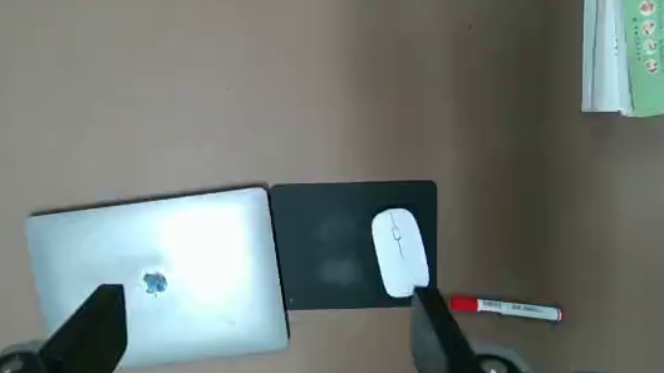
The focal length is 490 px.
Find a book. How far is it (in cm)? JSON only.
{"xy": [640, 1], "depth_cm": 54.3}
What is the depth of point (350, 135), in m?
0.60
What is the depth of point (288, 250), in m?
0.61
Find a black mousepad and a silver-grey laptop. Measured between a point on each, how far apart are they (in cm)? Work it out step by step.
Black mousepad: at (323, 221), depth ~ 60.7 cm
Silver-grey laptop: at (191, 259), depth ~ 60.4 cm
Gap across the image ~ 17.0 cm
Depth gap = 60.7 - 60.4 = 0.3 cm
Straight-line distance = sqrt(gap across the image**2 + depth gap**2) = sqrt(17.0**2 + 0.3**2) = 17.0 cm
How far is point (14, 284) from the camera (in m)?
0.62
